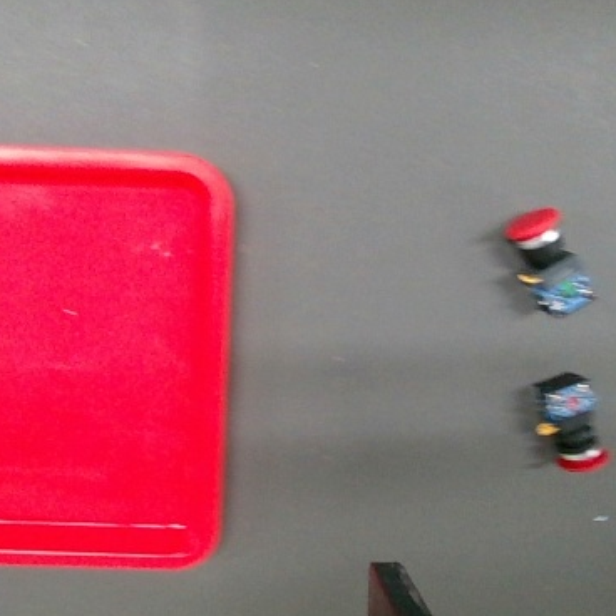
<question>Should the camera pan right to bring the red buttons @ (544, 261) to the centre of the shot?</question>
<answer>yes</answer>
<question>If the hand sits mid-frame, which side of it, left or right, has less room to spare because of the red buttons @ (544, 261)?</question>
<answer>right</answer>
